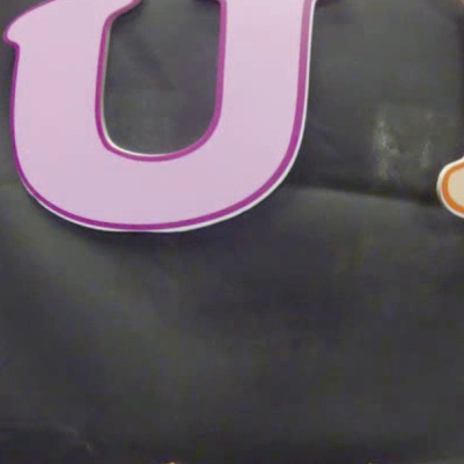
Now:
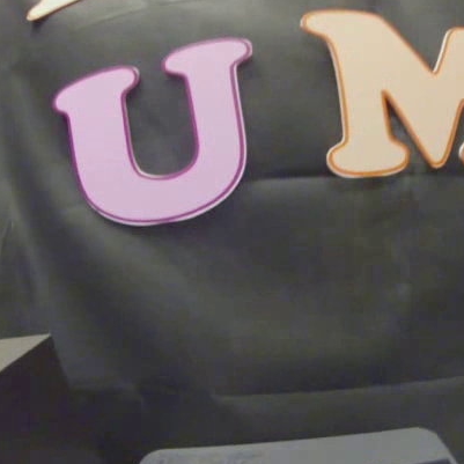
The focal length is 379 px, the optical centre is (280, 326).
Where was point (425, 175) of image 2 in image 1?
out of view
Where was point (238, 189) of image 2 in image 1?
[276, 195]
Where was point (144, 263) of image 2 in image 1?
[96, 285]
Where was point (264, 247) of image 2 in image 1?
[293, 293]
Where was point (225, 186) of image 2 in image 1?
[256, 187]
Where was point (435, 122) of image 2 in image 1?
out of view
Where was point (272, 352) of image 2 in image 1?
[271, 428]
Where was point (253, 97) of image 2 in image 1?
[332, 52]
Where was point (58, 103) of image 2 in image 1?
[12, 32]
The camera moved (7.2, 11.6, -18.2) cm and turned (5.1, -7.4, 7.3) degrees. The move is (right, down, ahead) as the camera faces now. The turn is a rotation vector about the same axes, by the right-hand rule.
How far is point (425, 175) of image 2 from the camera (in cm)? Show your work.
In image 1: out of view, so can't triangulate
Depth by eye ~ 45.2 cm
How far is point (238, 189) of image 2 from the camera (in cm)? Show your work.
In image 1: (276, 195)
Lens distortion: too large to triangulate
Depth by eye ~ 46.8 cm
